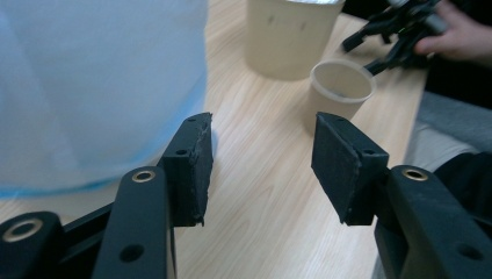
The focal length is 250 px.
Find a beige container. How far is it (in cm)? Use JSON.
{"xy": [289, 37], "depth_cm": 35.0}
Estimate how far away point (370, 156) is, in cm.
7.7
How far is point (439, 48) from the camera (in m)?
0.370
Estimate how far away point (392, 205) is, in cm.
7.0
